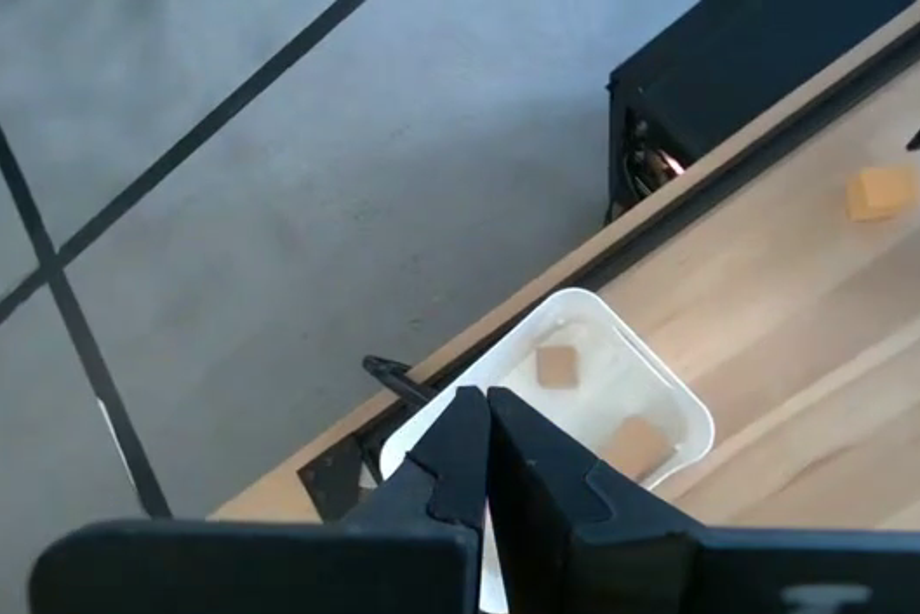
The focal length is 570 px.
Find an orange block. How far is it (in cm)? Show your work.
Position in the image: (886, 188)
Edges: (884, 168), (886, 217)
Size in the image = sqrt((886 - 884)**2 + (217 - 168)**2) = 49 px
Real size ~ 3.7 cm
Depth = focal length * real size / size in the image = 570 * 3.7 / 49 = 43.0 cm
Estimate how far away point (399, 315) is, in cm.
141.8
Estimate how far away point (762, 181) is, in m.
0.436
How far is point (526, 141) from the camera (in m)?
1.398
